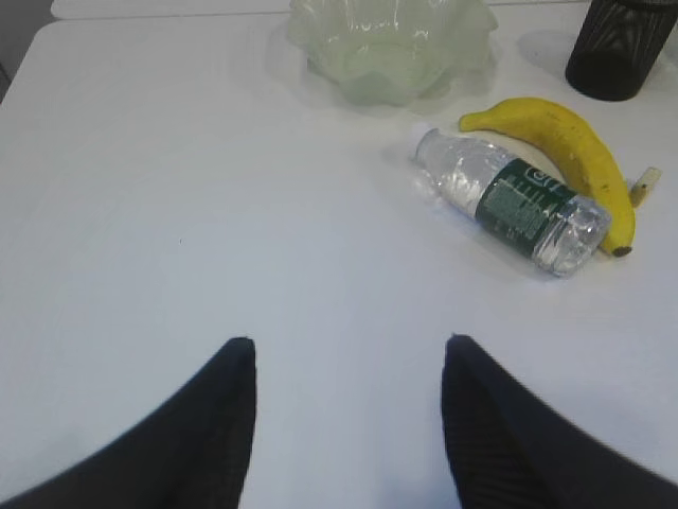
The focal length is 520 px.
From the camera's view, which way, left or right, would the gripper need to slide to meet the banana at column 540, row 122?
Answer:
Right.
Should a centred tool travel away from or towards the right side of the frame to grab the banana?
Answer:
Towards.
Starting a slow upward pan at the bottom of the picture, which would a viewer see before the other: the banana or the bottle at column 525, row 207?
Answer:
The bottle.
